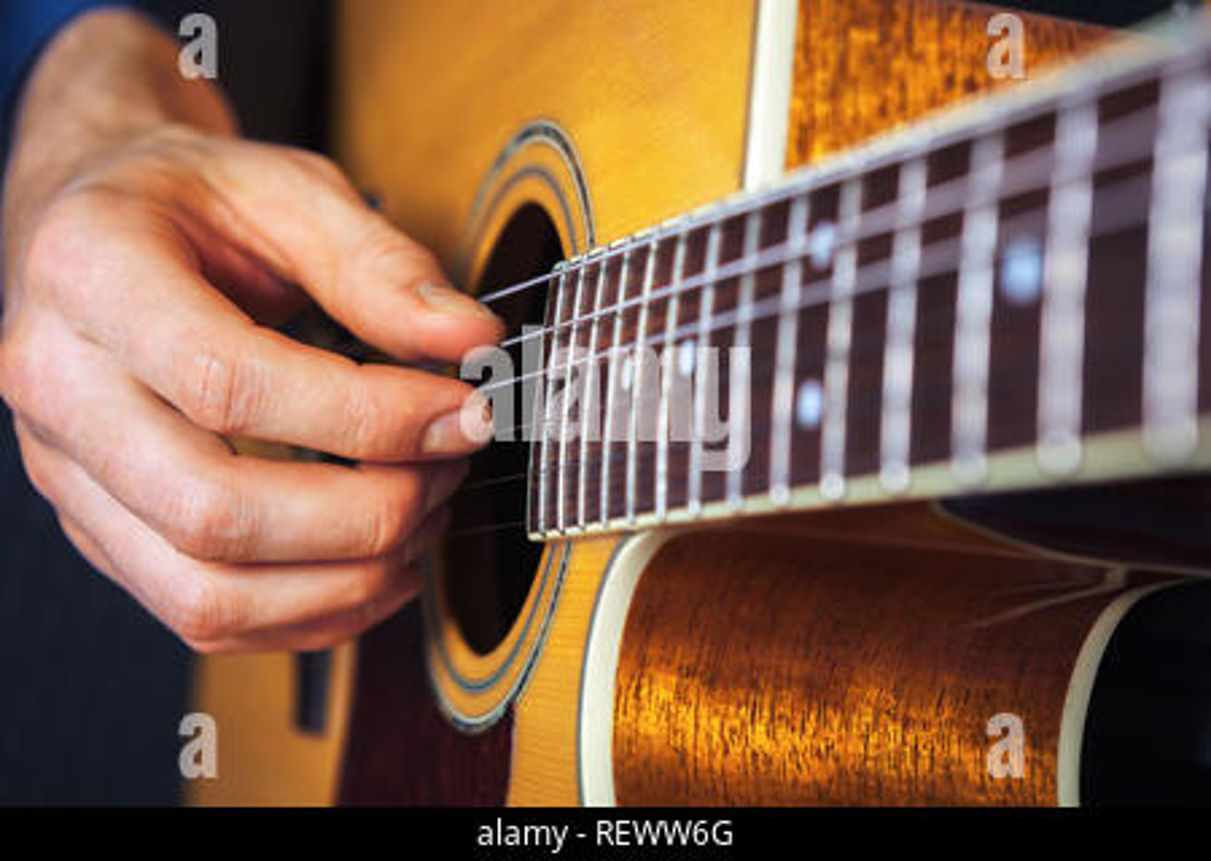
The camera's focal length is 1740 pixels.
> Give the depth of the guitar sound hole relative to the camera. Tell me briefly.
The guitar sound hole sits about 14.3 inches away.
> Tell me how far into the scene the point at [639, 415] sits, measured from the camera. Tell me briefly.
Looks like 11.1 inches.
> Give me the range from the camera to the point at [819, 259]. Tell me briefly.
9.7 inches.
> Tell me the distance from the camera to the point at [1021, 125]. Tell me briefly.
Somewhere near 8.9 inches.
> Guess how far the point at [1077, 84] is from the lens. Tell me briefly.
Approximately 8.6 inches.
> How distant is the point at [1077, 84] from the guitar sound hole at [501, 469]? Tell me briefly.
They're about 6.8 inches apart.
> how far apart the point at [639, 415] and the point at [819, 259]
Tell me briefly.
About 1.9 inches apart.
